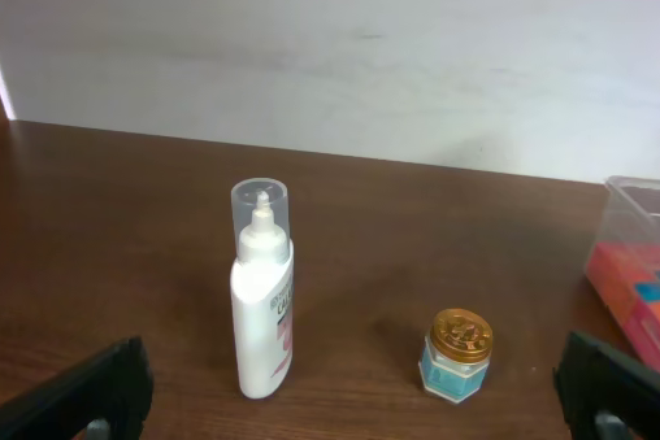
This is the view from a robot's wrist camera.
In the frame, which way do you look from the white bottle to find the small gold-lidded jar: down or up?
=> down
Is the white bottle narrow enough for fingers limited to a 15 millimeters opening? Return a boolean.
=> false
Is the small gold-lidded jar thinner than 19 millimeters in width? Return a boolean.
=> false
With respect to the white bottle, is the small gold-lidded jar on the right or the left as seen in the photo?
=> right
